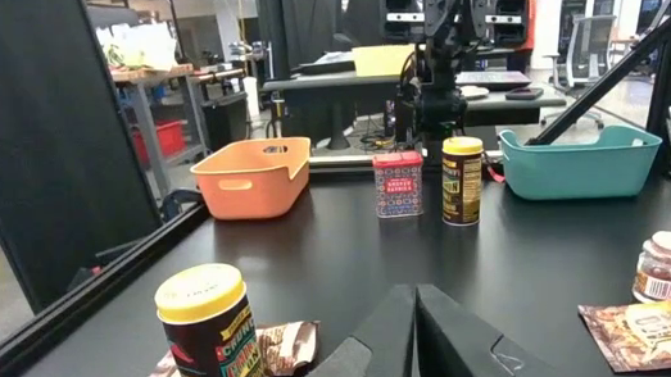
end effector to the small jar at <663, 263> axial:
0.22 metres
forward distance from the gripper tips along the approach axis to the brown packet at <670, 334>:
0.18 metres
lateral correction for the brown packet at <670, 334>:
right
gripper advance to level with the yellow-lidded jar at <202, 303>:
0.10 metres
side shift to align with the small jar at <663, 263>:
right: 0.23 metres
the yellow-lidded jar at <202, 303> left/right of gripper:
left
